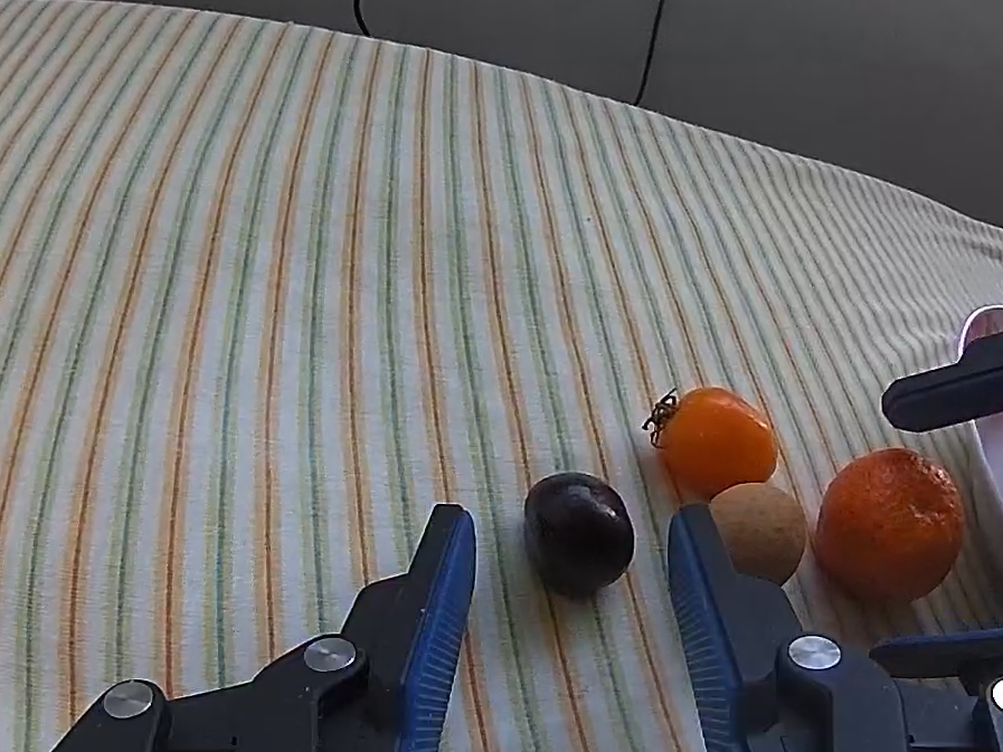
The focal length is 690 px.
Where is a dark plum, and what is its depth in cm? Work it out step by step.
Position in the image: (578, 534)
Endpoints: (553, 474), (602, 588)
Size in the image = √((602 - 553)² + (588 - 474)²) = 124 px
Actual size ≈ 2.3 cm
Distance from the camera = focal length · actual size / size in the image = 690 · 2.3 / 124 = 12.8 cm
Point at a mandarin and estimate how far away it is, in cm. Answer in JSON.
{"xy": [889, 525], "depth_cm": 14.0}
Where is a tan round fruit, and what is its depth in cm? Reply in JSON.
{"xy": [763, 531], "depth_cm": 13.3}
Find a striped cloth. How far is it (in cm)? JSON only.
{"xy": [140, 277], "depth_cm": 13.4}
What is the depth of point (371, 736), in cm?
6.3
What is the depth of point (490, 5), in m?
0.413
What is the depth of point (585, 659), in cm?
12.1
